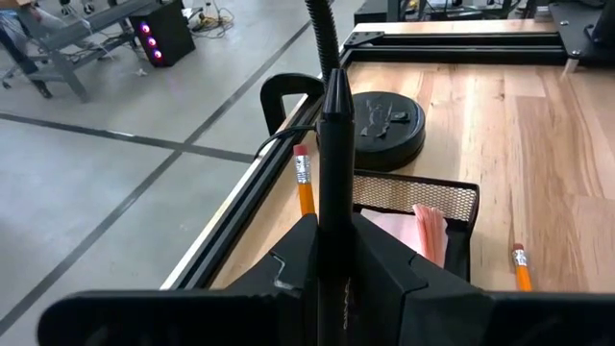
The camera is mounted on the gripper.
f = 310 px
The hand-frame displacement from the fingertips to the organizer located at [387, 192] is 5.9 cm right, 5.3 cm down and 15.9 cm forward.
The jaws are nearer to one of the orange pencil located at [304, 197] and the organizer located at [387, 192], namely the orange pencil.
